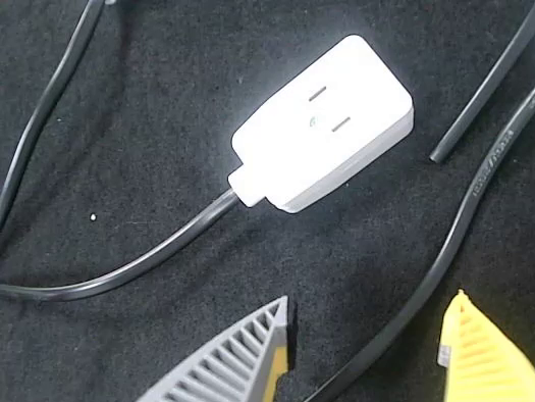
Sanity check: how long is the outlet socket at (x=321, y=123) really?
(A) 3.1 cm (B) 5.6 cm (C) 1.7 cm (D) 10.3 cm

B

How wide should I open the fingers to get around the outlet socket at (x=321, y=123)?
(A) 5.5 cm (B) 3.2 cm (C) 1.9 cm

B

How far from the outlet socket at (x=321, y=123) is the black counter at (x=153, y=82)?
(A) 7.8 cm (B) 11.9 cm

A

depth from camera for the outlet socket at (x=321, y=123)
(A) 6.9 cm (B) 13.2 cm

B

